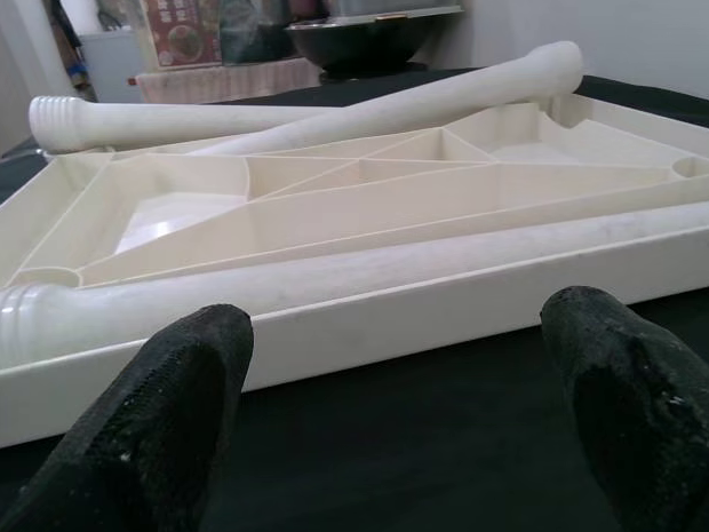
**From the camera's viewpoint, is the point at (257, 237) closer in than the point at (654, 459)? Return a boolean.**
false

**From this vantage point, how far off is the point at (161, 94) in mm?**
1165 mm

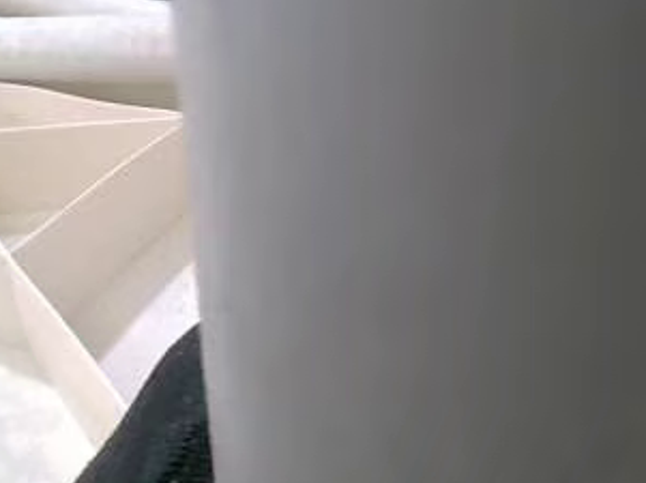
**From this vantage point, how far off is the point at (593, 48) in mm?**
42 mm

